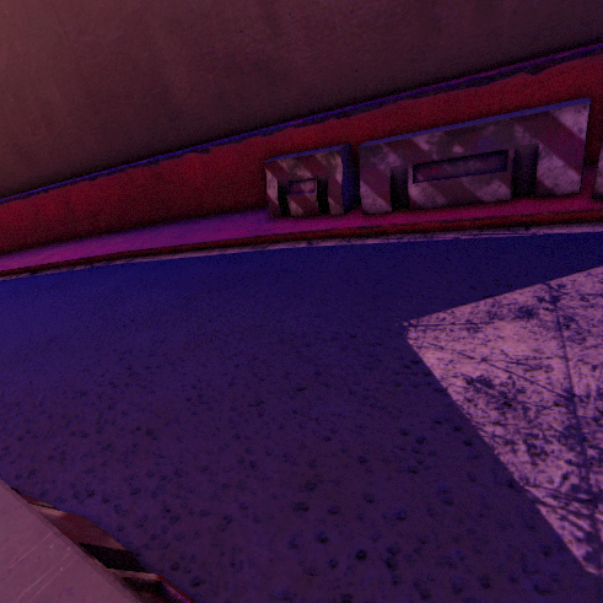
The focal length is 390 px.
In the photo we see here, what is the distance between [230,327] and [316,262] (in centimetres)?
157

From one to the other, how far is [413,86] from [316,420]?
18.8ft

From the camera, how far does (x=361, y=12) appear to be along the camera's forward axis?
20.4 ft

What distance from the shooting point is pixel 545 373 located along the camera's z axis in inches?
101

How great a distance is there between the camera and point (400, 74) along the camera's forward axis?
20.9ft

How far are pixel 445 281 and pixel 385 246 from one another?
127 centimetres

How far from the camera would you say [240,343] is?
12.2 ft

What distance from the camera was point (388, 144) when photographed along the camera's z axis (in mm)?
5357

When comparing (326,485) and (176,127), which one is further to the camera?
(176,127)

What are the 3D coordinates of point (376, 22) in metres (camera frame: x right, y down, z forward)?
(1.06, -4.01, 6.21)

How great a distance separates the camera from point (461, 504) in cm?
190

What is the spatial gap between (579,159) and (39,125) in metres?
10.4

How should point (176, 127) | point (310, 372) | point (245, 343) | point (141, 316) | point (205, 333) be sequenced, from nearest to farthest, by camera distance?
1. point (310, 372)
2. point (245, 343)
3. point (205, 333)
4. point (141, 316)
5. point (176, 127)

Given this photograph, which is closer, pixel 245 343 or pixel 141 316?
pixel 245 343

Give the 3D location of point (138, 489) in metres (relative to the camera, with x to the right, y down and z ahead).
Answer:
(-1.06, 1.22, 2.39)

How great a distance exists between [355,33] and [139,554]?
7143mm

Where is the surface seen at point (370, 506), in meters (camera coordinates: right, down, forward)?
(0.36, 1.07, 1.98)

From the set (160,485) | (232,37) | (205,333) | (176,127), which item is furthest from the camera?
(176,127)

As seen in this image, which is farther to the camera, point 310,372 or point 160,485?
point 310,372

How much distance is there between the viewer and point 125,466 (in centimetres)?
260

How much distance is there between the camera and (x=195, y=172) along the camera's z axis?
793 centimetres

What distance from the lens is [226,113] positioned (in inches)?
305

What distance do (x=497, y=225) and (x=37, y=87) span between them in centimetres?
963
